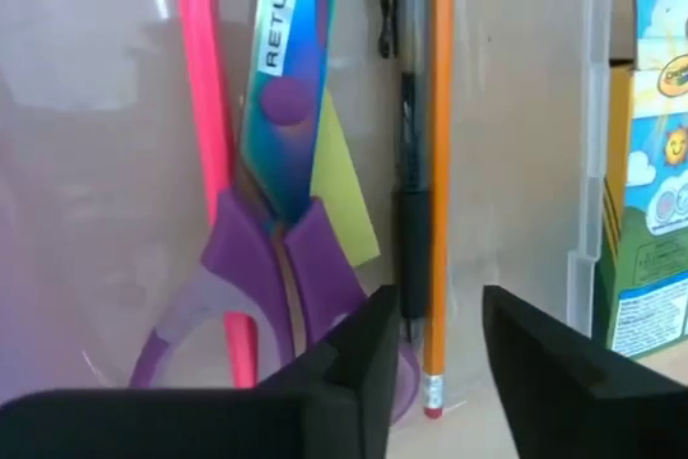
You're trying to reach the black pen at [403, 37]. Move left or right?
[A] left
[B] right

[A]

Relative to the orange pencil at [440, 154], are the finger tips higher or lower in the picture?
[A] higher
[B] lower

[B]

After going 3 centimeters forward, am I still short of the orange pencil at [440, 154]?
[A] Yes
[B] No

[B]

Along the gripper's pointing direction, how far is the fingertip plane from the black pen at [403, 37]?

15 millimeters

